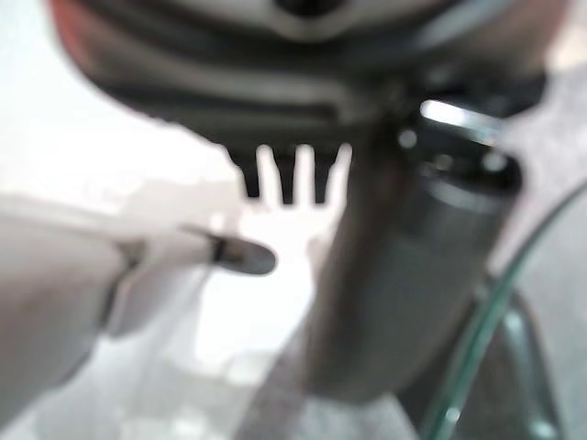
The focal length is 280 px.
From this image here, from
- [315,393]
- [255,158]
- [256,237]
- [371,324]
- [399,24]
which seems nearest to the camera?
[399,24]

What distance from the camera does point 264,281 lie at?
503mm

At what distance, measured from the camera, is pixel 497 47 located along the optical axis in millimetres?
42

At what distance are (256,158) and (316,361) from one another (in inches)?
3.66

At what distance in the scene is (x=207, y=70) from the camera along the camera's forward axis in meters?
0.044

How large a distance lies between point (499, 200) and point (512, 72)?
0.071 ft

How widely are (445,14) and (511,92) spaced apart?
2.1 centimetres

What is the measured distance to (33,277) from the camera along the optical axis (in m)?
0.090

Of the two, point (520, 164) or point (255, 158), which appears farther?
point (255, 158)

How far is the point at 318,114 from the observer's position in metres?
0.053

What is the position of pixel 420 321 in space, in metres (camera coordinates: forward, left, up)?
(0.065, -0.027, -0.021)

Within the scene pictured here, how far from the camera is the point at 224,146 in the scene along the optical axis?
0.074 m

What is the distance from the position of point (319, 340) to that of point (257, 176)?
9.3 cm

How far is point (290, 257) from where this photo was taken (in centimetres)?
51.4

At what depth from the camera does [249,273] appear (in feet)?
1.636

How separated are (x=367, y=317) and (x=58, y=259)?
4.60 inches

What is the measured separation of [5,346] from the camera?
7.5cm

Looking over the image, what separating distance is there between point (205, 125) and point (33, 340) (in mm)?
90

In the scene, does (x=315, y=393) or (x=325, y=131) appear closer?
(x=325, y=131)

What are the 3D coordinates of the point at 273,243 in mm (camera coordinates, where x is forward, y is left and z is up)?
(509, 60, -22)

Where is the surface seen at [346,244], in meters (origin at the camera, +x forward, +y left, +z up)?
(0.065, -0.009, -0.003)

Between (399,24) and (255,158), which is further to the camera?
(255,158)

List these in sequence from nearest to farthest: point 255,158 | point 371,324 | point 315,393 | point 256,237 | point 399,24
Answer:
1. point 399,24
2. point 371,324
3. point 315,393
4. point 255,158
5. point 256,237
